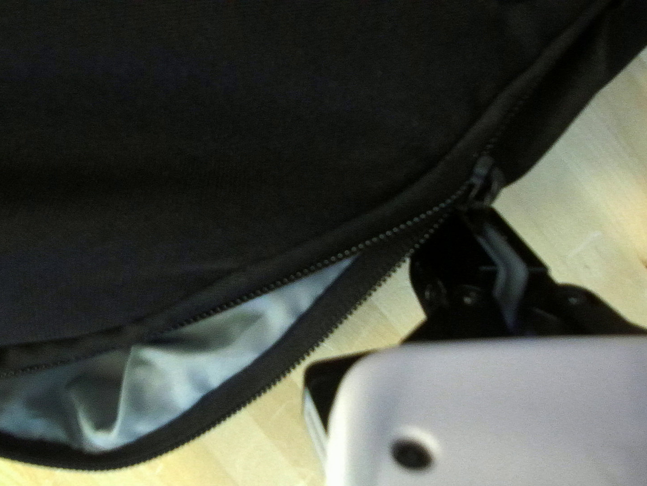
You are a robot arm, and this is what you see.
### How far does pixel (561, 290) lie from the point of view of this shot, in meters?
about 0.122 meters

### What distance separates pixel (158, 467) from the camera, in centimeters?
about 23.7 centimeters

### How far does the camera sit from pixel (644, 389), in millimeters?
about 76 millimeters

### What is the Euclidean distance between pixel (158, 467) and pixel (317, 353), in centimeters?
about 10.1 centimeters

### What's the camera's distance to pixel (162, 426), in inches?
about 5.2 inches

